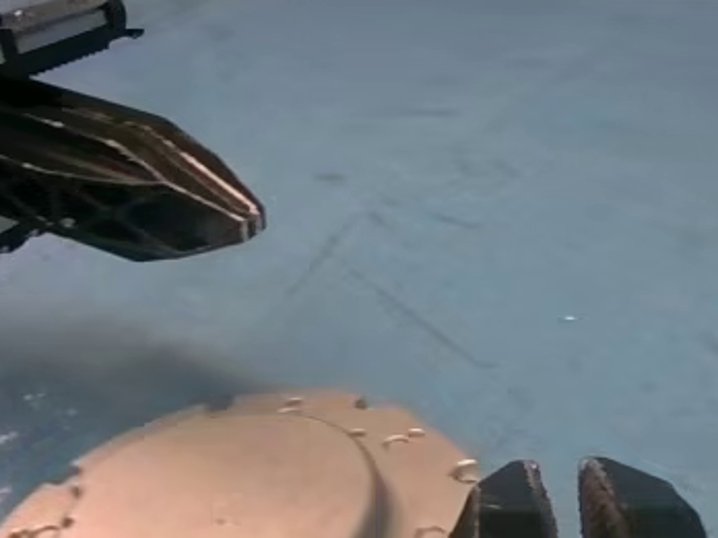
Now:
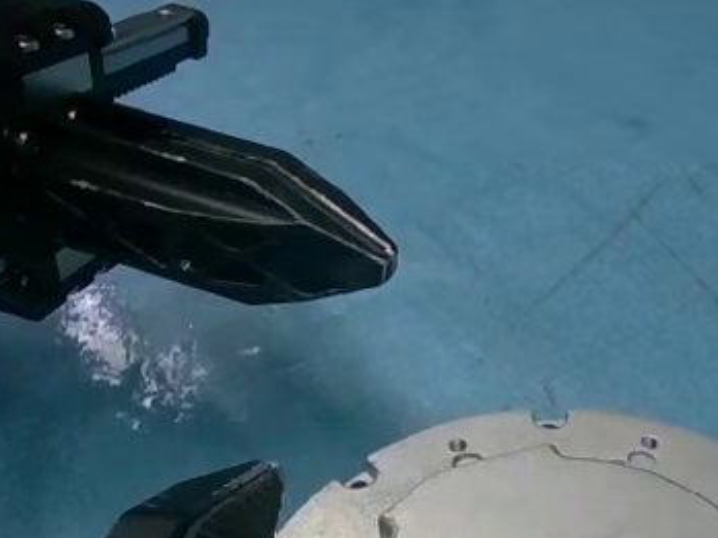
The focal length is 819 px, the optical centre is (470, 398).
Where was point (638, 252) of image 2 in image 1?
[330, 280]
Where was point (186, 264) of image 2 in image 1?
moved
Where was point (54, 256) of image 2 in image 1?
moved
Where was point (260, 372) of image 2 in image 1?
[15, 448]
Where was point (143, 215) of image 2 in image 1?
moved
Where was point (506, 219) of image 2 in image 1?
[222, 279]
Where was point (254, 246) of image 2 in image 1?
moved
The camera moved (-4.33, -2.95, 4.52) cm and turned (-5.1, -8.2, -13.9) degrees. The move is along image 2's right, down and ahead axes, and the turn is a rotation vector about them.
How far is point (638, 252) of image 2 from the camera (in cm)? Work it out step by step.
Same point in image 1: (330, 280)
Lens distortion: small
With the camera's turn undone = (330, 280) rotated by (5.1, 8.2, 13.9) degrees = (487, 190)
Shift in x = 487 - 638 = -151 px
Pixels from centre = 487 - 470 = 17 px
Depth = (focal length * move right - pixels from centre * move ahead) / shift = (819 * (-4.33) - 17 * 4.52) / (-151) = (-3546.27 - 76.84) / (-151) = -3623.11 / (-151) = 24.0 cm
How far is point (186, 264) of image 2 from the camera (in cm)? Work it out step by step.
Same point in image 1: it moved, so can't triangulate
Depth ~ 16.2 cm
